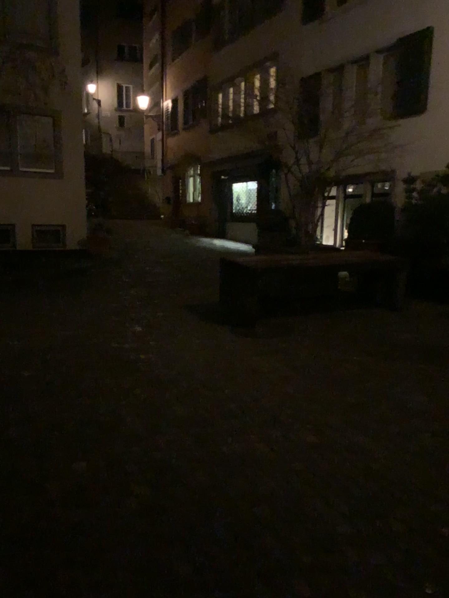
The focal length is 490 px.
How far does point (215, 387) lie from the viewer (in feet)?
13.0

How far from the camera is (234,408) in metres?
3.57

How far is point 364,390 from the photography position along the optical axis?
407 cm

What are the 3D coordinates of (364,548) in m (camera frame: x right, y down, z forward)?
(0.62, 1.13, 2.16)

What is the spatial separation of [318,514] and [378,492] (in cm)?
42

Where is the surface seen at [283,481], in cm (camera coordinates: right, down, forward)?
(32, 102, 266)

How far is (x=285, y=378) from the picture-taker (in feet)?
14.0

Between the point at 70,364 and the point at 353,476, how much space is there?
2604 mm

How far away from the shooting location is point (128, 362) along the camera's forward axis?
14.6ft

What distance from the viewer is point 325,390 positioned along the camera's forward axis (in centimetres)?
404

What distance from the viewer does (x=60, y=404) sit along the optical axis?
3.50m

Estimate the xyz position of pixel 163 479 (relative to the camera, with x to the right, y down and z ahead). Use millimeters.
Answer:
(-319, 994, 2629)

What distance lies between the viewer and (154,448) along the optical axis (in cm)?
295

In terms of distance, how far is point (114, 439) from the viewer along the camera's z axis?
304 cm
